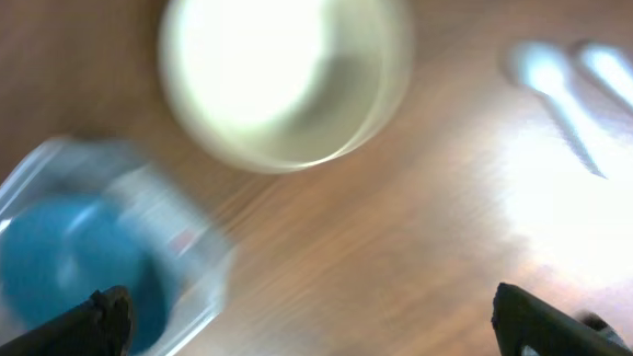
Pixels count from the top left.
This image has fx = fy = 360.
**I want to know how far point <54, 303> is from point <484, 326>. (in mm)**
447 mm

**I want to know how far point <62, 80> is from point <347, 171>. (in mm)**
289 mm

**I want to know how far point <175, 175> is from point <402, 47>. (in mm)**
249 mm

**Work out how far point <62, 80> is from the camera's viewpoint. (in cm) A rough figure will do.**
33 cm

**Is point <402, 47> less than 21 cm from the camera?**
no

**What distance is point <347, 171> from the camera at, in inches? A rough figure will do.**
14 in

